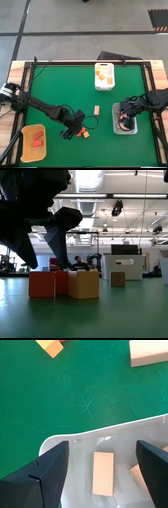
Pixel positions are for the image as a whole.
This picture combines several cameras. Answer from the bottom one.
Q1. How far does the TCP still need to travel forward to reach the level of the tan bar at x=103, y=473? (in metres) Leave out the unit.
A1. 0.084

